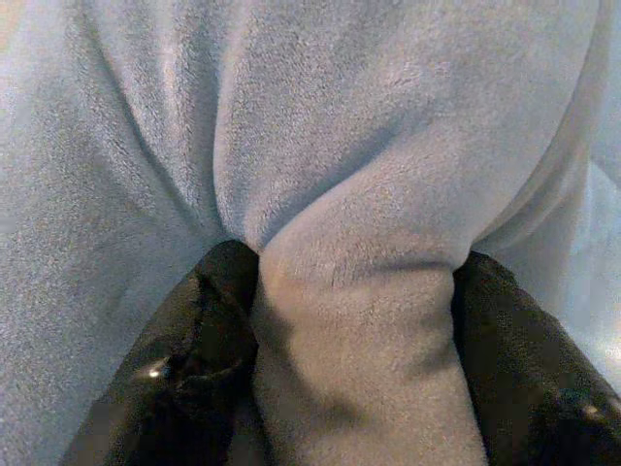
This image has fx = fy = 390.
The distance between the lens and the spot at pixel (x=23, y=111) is 85 mm.
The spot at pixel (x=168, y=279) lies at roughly 95 mm from the camera.
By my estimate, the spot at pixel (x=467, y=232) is 76 mm from the camera.
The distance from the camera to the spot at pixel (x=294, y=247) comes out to 78 mm.
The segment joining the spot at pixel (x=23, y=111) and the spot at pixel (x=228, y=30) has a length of 50 mm.
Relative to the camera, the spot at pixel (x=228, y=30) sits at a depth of 73 mm.
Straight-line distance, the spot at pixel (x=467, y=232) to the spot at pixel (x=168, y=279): 68 mm.
